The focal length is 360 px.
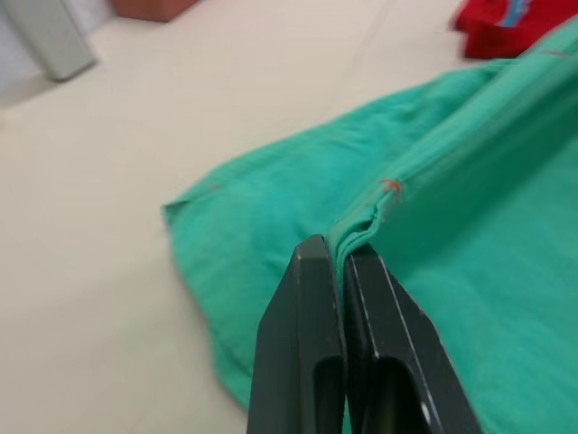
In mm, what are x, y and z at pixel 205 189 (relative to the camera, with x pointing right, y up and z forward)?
(-61, 19, 268)

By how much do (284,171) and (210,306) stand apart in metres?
0.114

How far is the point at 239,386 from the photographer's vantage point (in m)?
0.180

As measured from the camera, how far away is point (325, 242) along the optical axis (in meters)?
0.079

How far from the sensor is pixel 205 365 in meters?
0.194

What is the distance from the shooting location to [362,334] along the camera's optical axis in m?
0.061

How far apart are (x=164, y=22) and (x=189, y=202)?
1.369ft

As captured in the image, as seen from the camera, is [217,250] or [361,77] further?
[361,77]

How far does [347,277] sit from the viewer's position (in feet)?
0.235

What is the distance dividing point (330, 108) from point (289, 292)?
291mm

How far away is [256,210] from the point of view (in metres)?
0.235

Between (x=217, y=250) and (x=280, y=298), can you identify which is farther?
(x=217, y=250)

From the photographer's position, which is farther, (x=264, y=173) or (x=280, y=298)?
(x=264, y=173)

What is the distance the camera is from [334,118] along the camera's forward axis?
307 mm

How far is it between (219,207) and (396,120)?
15.1 centimetres

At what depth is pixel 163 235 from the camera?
0.263 m

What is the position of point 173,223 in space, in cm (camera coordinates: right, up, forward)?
(-8.1, -0.6, 25.8)
